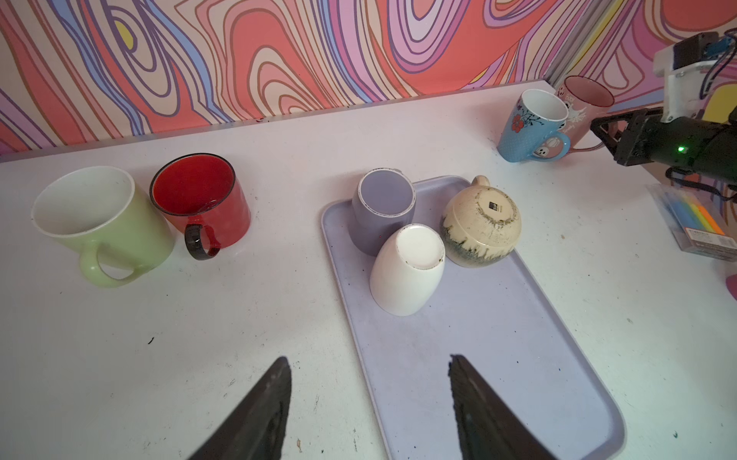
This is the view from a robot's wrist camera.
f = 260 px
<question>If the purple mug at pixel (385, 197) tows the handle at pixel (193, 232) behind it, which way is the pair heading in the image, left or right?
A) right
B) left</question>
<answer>A</answer>
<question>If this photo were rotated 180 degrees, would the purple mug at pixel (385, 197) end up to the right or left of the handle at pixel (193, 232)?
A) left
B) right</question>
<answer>A</answer>
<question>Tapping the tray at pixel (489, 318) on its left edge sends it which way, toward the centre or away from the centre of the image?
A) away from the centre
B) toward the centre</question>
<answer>A</answer>
